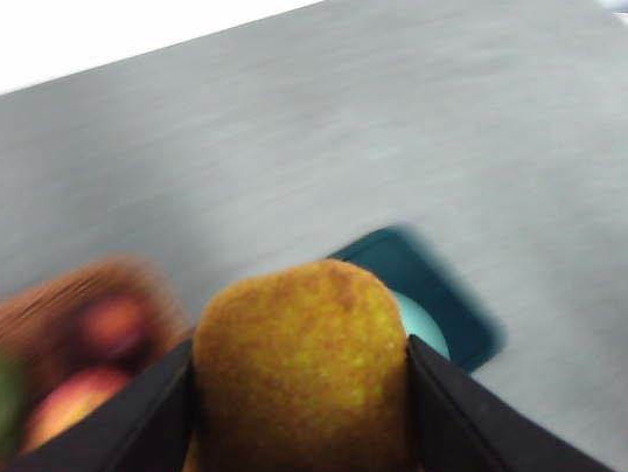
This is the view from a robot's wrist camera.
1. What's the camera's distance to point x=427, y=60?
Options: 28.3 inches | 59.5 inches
28.3 inches
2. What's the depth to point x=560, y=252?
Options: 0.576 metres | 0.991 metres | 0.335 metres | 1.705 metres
0.576 metres
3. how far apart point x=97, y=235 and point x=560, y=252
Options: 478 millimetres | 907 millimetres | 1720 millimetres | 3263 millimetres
478 millimetres
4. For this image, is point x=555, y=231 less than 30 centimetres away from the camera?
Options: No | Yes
No
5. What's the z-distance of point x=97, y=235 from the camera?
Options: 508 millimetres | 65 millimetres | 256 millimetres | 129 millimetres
508 millimetres
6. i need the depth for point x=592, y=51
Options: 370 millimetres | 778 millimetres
778 millimetres
